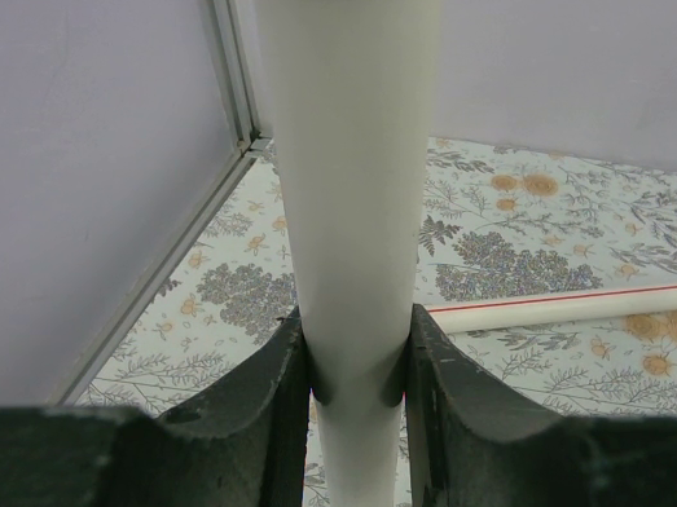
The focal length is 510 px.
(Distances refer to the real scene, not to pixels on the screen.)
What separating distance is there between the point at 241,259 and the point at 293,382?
426 mm

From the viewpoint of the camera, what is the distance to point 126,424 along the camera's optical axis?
1.40 inches

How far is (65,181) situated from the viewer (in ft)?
1.466

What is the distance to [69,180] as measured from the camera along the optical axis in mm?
451

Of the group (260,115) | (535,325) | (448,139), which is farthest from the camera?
(260,115)

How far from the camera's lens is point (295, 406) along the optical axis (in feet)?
0.330

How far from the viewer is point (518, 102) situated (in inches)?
22.76

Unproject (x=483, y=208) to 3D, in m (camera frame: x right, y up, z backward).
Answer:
(0.157, 0.048, -0.540)

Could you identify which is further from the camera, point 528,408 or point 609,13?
point 609,13

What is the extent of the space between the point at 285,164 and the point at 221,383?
4.1 cm

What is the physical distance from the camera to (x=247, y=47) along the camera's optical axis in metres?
0.631

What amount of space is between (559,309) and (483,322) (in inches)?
2.58

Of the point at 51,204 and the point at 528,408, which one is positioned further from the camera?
the point at 51,204

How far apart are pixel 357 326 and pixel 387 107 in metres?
0.047

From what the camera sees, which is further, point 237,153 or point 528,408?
point 237,153

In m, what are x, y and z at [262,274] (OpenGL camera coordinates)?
(-0.073, -0.021, -0.494)

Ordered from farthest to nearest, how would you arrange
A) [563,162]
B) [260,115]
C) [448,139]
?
[260,115], [448,139], [563,162]

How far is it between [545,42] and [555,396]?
14.50 inches

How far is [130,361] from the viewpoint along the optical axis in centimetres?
43.3

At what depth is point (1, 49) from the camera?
37.3 cm

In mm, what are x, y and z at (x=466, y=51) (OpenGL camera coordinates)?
(143, 226, -557)

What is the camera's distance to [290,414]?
93 millimetres

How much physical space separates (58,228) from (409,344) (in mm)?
419
